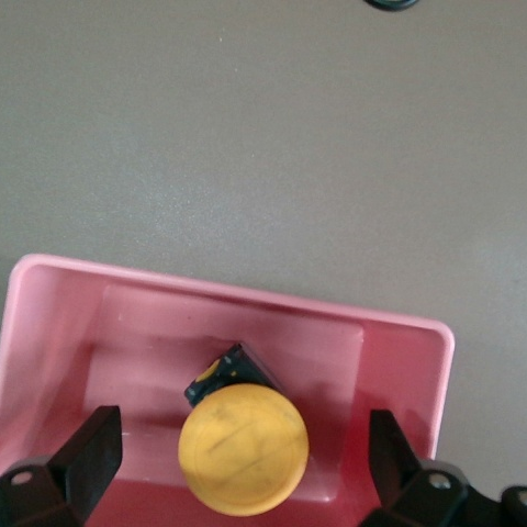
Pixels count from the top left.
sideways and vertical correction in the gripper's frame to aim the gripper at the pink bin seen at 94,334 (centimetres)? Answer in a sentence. The in-plane displacement from the gripper axis to the pink bin seen at 94,334 amounts to 7.3 cm to the left and 2.4 cm up.
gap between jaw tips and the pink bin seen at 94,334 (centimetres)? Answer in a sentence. The pink bin seen at 94,334 is located 8.5 cm from the end effector's fingertips.
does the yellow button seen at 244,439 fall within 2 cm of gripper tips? no
